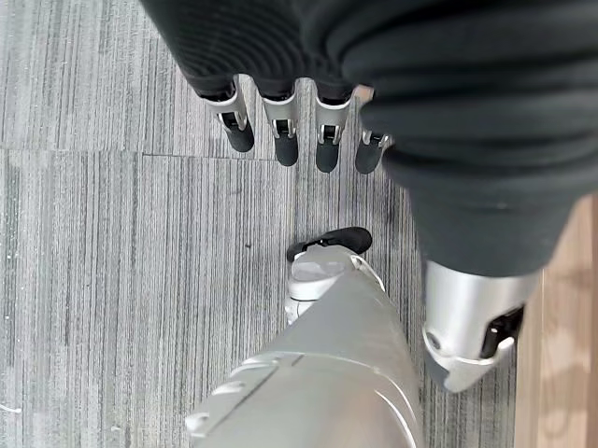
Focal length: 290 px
Between the point at x=188, y=24 and the point at x=104, y=356, the one closer to the camera is the point at x=188, y=24.
The point at x=103, y=61 is at a depth of 61.2 cm.
The Euclidean distance from the point at x=240, y=350 to the point at x=50, y=74 measures 70.2 cm.
The point at x=162, y=258 is at a depth of 60.8 cm.
The camera sees the point at x=50, y=74 at a depth of 60.5 cm.
Seen from the camera, the point at x=206, y=371 lies at a depth of 60.5 cm.
The distance between the camera and the point at x=240, y=350 comes out to 61.0 cm.
